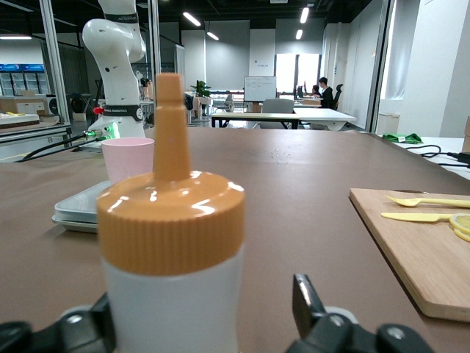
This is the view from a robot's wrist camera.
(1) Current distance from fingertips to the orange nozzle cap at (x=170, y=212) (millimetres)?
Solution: 96
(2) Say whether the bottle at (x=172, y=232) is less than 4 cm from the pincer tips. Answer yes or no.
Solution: no
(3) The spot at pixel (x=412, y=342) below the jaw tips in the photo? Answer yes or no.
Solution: yes
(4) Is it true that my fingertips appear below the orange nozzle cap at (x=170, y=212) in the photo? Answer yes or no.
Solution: yes
